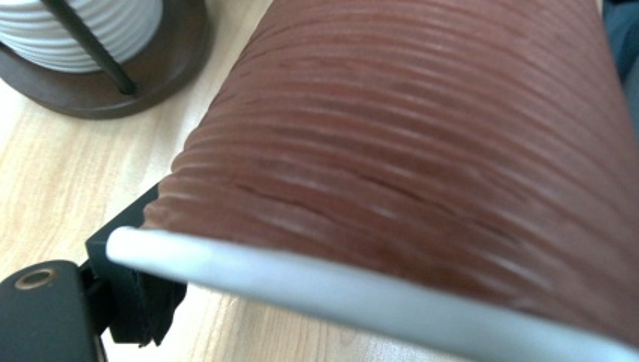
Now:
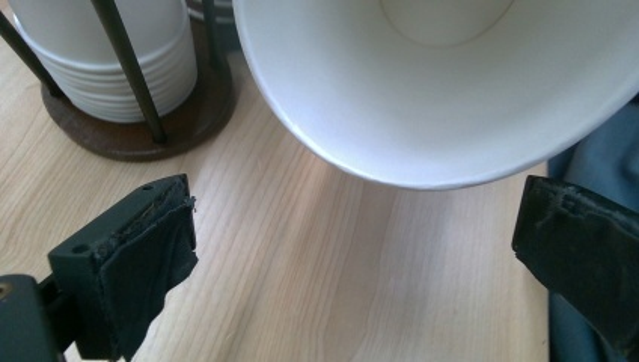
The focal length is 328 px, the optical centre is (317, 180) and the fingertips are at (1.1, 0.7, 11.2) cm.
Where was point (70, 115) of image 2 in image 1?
[18, 69]
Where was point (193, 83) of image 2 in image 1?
[158, 12]
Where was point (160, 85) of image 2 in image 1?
[107, 21]
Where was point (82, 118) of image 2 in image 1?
[33, 71]
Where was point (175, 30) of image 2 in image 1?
out of view
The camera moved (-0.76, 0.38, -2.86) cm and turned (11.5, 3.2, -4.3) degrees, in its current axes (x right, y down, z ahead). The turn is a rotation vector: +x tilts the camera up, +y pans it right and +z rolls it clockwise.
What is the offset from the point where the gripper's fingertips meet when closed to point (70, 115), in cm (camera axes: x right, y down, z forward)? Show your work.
In image 1: (18, 69)
Lens distortion: small
With the camera's turn undone = (18, 69) rotated by (-11.5, -3.2, 4.3) degrees = (7, 112)
Disparity in x = 7 - 70 = -63 px
Pixels from centre = 7 - 317 = -310 px
Depth = (focal length * move right - pixels from centre * move ahead) / disparity = (328 * (-0.76) - (-310) * (-2.86)) / (-63) = (-249.28 - 886.6) / (-63) = -1135.88 / (-63) = 18.0 cm
Right of the camera: about -13.8 cm
Down from the camera: about -3.6 cm
From the fingertips = (right, down, depth) - fingertips = (-13.8, -3.6, 18.0) - (1.1, 0.7, 11.2) = (-14.9, -4.3, 6.8) cm
Between the fingers? no
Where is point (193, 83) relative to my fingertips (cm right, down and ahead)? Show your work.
In image 1: (158, 12)
Lens distortion: small
With the camera's turn undone = (158, 12) rotated by (-11.5, -3.2, 4.3) degrees = (159, 74)
Disparity in x = 159 - 193 = -34 px
Pixels from centre = 159 - 317 = -158 px
Depth = (focal length * move right - pixels from centre * move ahead) / disparity = (328 * (-0.76) - (-158) * (-2.86)) / (-34) = (-249.28 - 451.88) / (-34) = -701.16 / (-34) = 20.6 cm
Right of the camera = (x - centre x) * depth / focal length = (193 - 317) * 20.6 / 328 = -7.8 cm
Down from the camera = (y - centre y) * depth / focal length = (83 - 180) * 20.6 / 328 = -6.1 cm
From the fingertips = (right, down, depth) - fingertips = (-7.8, -6.1, 20.6) - (1.1, 0.7, 11.2) = (-8.9, -6.8, 9.4) cm
Between the fingers? no
